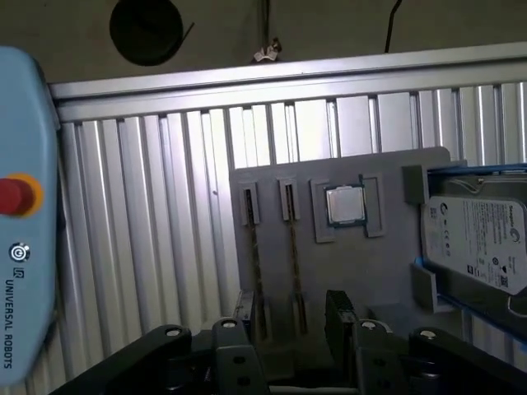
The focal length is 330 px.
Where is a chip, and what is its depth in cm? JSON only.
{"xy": [346, 206], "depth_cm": 29.2}
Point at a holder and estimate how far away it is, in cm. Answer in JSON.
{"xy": [362, 272], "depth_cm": 30.7}
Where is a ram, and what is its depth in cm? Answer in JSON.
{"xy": [292, 256], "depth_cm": 30.5}
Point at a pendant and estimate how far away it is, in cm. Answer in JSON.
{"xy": [25, 206], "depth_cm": 26.5}
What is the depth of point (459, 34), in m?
1.10
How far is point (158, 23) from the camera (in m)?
1.08
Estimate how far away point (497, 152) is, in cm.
30.9
